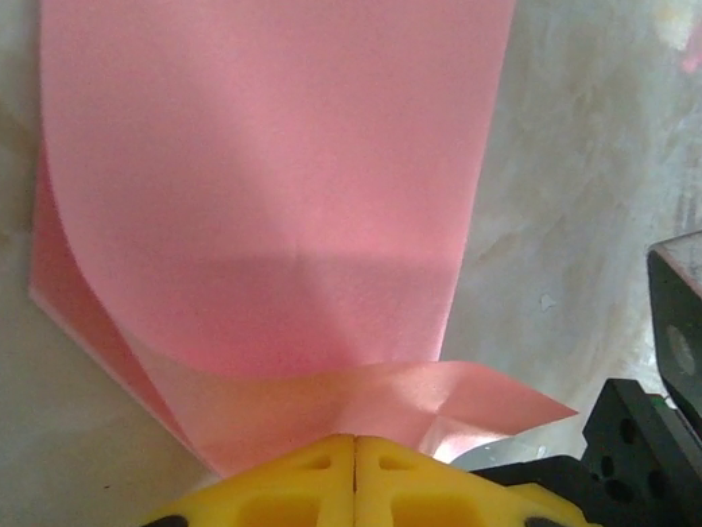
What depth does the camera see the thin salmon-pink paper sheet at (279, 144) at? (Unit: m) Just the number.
0.090
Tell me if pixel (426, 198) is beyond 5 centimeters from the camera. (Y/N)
Y.
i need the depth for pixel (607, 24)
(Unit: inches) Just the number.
6.9
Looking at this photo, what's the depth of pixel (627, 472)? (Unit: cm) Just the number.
13.4
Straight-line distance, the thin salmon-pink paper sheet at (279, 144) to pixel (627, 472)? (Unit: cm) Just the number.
12.0
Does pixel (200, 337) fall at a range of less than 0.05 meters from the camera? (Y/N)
N.
